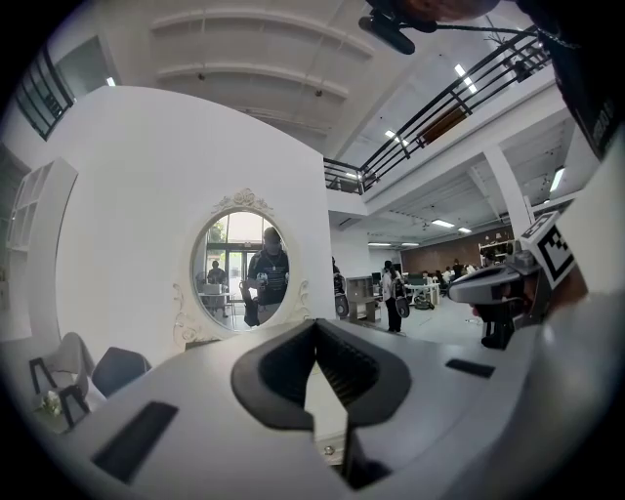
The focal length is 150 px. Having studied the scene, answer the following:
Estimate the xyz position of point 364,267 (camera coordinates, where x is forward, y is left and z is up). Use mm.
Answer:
(4291, -1542, -518)

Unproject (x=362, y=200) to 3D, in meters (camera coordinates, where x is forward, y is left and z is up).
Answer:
(3.078, -1.088, 1.094)

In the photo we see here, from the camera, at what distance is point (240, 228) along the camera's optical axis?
0.68 m

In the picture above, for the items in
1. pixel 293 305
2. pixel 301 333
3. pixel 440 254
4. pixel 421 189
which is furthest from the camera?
pixel 440 254

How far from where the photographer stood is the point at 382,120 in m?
3.41

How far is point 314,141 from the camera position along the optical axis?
174.96 inches

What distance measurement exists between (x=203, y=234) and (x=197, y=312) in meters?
0.35

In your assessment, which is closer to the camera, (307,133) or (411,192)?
(411,192)

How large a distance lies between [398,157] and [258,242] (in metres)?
3.45

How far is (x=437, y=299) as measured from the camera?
13.717 feet

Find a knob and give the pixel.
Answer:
(327, 450)

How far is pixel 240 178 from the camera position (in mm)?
675

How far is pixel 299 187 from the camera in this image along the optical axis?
32.28 inches

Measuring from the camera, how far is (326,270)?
2.639 feet

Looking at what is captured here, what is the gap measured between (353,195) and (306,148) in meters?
2.31

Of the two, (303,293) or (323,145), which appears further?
(323,145)

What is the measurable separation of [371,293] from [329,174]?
3288 millimetres

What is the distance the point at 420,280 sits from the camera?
4.62 m
